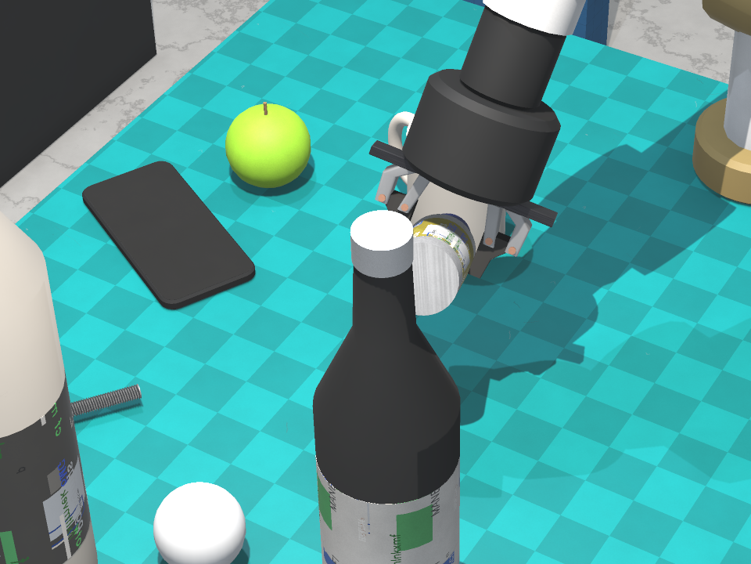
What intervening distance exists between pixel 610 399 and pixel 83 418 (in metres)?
0.34

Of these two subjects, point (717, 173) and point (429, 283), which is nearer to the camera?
point (429, 283)

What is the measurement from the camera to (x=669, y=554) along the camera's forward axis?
1.18 metres

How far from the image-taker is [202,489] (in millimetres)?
1159

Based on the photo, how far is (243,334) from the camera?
133.6 centimetres

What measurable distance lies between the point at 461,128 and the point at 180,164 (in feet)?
1.25

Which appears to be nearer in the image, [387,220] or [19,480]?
[387,220]

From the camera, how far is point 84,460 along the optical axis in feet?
4.11

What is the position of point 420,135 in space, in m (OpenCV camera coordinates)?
(0.026, -0.086, 1.167)

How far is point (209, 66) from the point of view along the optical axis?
156.7cm

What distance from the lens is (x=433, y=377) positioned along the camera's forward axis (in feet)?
3.27

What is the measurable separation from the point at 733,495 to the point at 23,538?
1.410 feet

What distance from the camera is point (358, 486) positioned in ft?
3.33

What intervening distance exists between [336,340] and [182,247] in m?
0.14

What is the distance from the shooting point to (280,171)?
1422mm

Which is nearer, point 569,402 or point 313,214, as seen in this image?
point 569,402

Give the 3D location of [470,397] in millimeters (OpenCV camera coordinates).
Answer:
(61, 75, 1286)

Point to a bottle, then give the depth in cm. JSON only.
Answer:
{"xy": [386, 418], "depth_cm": 98.8}

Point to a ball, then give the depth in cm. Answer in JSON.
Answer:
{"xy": [199, 526], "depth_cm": 114.5}
